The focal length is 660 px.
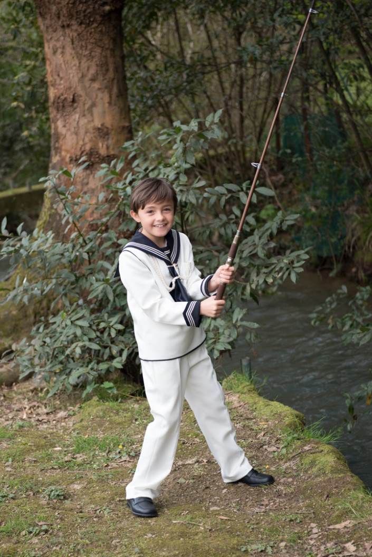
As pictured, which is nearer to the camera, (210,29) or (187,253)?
(187,253)

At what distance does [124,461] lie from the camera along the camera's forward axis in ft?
12.9

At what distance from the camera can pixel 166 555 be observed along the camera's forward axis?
110 inches

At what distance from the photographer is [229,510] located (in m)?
3.21

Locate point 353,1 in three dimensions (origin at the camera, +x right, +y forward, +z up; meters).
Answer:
(1.68, 6.60, 2.77)

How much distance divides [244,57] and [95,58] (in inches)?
82.6

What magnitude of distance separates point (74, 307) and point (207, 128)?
1646 millimetres

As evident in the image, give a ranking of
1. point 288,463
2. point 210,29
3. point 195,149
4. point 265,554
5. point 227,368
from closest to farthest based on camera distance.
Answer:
point 265,554, point 288,463, point 195,149, point 227,368, point 210,29

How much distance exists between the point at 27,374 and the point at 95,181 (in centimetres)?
168

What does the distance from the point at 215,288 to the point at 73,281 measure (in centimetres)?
210

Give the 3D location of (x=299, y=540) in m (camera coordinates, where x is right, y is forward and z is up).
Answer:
(0.50, 2.91, -1.16)

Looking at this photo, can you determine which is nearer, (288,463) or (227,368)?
(288,463)

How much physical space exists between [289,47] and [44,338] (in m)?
5.12

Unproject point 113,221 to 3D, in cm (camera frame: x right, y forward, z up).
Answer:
(-60, 540, 47)

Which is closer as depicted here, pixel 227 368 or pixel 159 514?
pixel 159 514

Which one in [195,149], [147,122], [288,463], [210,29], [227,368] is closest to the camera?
[288,463]

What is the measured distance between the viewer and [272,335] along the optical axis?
815cm

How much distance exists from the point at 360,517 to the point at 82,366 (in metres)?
2.53

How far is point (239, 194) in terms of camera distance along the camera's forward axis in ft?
14.9

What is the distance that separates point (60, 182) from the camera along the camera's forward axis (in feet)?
18.6

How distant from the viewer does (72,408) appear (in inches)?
194

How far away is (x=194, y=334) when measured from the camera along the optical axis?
10.5ft

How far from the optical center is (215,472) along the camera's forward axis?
367 centimetres
